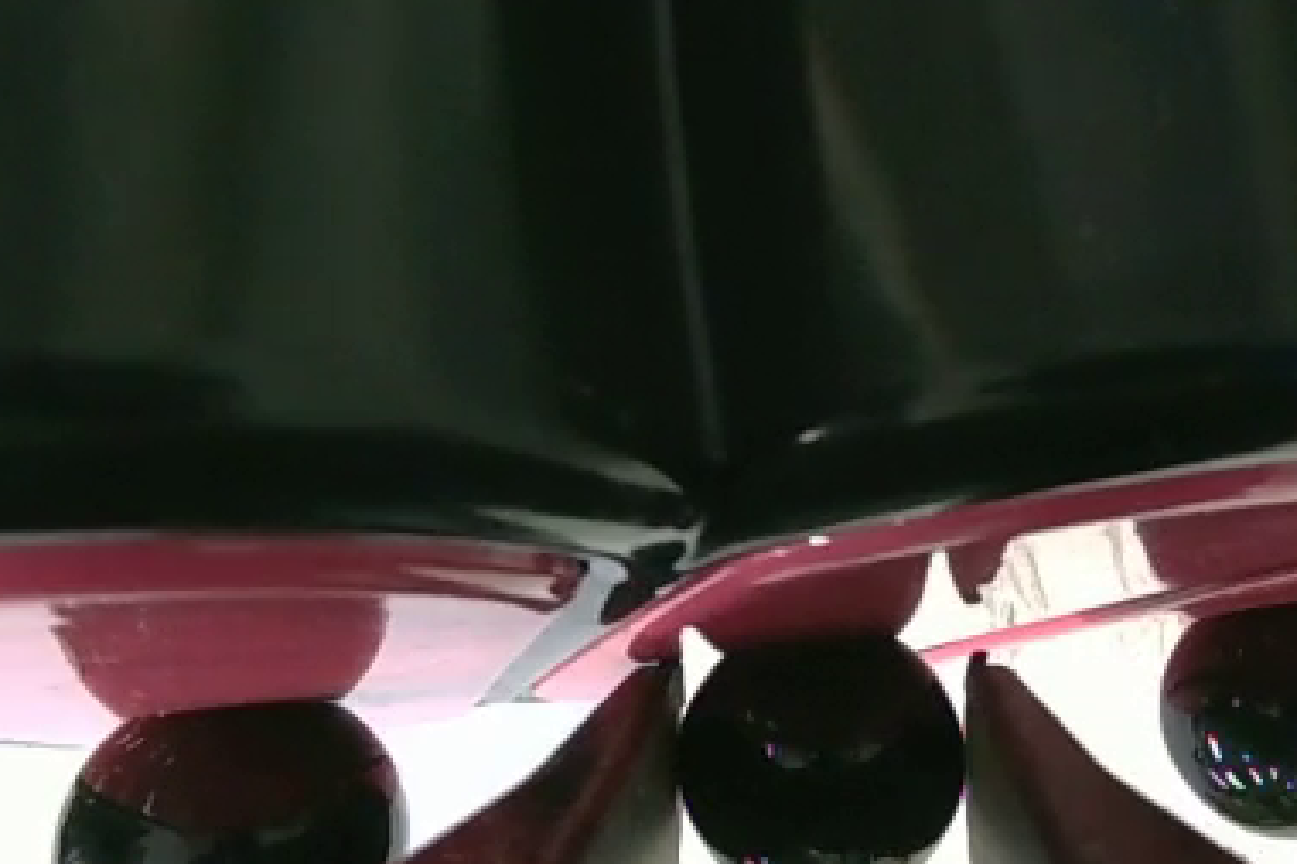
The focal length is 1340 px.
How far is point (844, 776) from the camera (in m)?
0.135
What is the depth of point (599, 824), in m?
0.096
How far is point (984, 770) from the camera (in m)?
0.125
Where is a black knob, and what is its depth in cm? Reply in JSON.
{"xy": [1285, 701], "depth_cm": 15.7}
